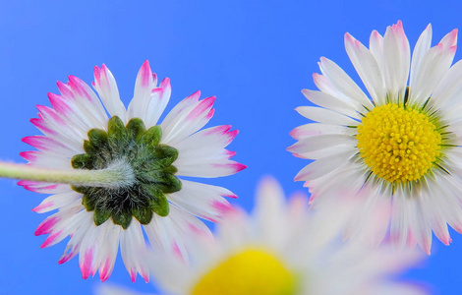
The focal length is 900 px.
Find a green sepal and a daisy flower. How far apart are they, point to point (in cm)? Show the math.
Green sepal: at (117, 135), depth ≈ 8.4 cm
Daisy flower: at (132, 159), depth ≈ 8.3 cm
Gap across the image ≈ 0.3 cm
Depth gap = 8.4 − 8.3 = 0.1 cm
Total distance = √(gap across the image² + depth gap²) = √(0.3² + 0.1²) = 0.3 cm
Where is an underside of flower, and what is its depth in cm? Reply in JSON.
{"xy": [142, 166], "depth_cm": 8.3}
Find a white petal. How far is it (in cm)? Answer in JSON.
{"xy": [396, 61], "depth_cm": 8.9}
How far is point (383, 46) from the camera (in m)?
0.088
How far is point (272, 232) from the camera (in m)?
0.048
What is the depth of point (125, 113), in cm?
8.5
